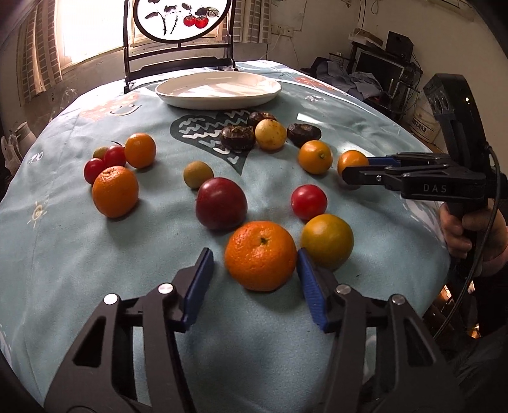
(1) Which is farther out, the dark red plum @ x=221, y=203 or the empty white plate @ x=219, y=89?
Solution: empty white plate
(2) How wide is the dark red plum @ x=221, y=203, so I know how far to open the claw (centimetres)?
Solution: 3.7
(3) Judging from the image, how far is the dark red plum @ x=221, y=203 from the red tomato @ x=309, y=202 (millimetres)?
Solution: 68
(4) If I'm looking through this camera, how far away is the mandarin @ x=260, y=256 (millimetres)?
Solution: 103
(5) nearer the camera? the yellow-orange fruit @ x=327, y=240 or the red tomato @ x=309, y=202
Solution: yellow-orange fruit
